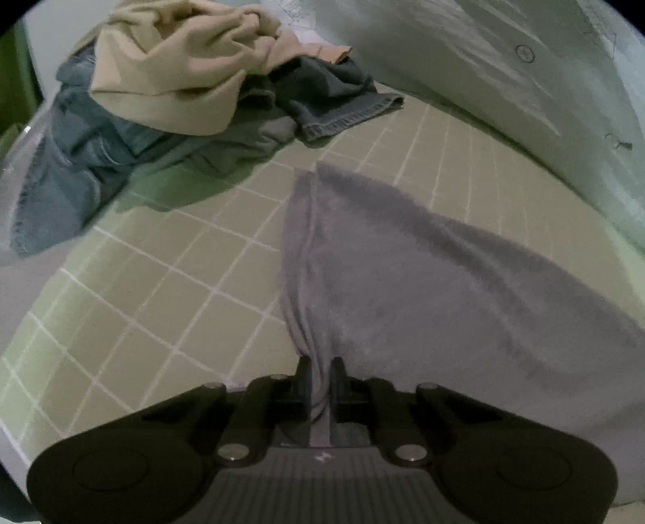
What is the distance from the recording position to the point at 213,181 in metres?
0.235

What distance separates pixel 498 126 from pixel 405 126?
0.193 metres

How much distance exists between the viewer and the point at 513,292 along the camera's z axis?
0.655ft

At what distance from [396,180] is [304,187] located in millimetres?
91

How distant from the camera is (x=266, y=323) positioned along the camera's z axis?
6.92 inches

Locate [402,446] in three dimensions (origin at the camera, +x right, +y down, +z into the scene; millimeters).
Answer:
(19, 35, 61)

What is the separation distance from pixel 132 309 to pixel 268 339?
0.093m

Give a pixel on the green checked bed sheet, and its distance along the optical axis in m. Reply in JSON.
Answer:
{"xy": [169, 290], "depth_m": 0.179}

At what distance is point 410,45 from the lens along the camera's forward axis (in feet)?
1.078

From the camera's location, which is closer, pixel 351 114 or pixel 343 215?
pixel 343 215

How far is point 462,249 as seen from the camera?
20.6cm

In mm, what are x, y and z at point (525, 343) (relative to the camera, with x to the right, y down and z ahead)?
(147, 36, 178)

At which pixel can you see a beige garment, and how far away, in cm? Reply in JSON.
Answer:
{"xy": [182, 69], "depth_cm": 14.2}

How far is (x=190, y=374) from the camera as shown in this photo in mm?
154

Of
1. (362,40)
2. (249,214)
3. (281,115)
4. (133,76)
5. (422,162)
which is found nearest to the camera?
(133,76)

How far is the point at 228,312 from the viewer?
6.94 inches

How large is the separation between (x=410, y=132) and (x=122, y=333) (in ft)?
1.200

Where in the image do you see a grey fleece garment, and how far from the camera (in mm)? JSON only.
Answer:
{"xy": [423, 282], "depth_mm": 195}

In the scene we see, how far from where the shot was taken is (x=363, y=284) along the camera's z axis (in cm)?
18.9

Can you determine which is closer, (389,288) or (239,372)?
(239,372)
